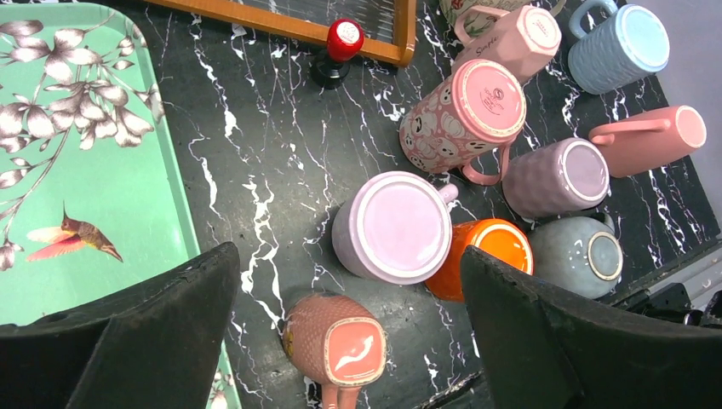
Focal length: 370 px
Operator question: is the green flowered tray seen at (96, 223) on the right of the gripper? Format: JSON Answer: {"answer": false}
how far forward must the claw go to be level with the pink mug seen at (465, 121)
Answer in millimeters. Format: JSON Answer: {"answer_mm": 194}
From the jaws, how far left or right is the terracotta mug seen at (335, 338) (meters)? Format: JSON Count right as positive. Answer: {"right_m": -0.012}
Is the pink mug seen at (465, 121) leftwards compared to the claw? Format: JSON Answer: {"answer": false}
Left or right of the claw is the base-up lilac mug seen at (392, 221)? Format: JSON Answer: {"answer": "right"}
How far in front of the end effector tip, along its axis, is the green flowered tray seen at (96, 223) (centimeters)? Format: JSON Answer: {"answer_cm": 11.1}
